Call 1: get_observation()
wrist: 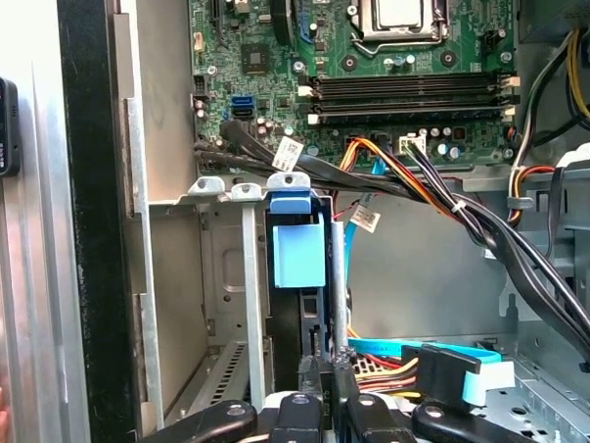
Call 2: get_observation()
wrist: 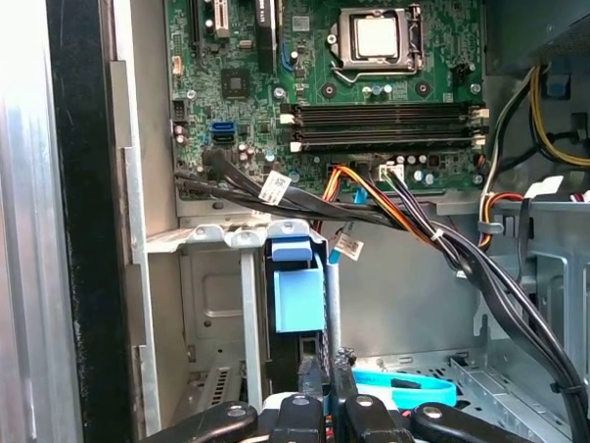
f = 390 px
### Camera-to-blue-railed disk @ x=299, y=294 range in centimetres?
About 16.4 cm

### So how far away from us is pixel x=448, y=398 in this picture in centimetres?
About 18.4 cm

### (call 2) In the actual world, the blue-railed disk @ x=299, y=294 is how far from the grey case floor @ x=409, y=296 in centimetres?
About 19.9 cm

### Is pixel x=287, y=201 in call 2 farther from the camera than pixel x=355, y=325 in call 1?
No

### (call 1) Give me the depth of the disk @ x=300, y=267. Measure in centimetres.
About 16.1 cm

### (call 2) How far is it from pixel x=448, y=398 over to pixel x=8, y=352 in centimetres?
About 33.2 cm

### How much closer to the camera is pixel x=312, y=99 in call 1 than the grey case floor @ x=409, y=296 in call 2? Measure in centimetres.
4.7 cm

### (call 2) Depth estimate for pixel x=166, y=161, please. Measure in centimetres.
About 27.8 cm

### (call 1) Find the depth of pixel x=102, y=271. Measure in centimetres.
About 14.7 cm

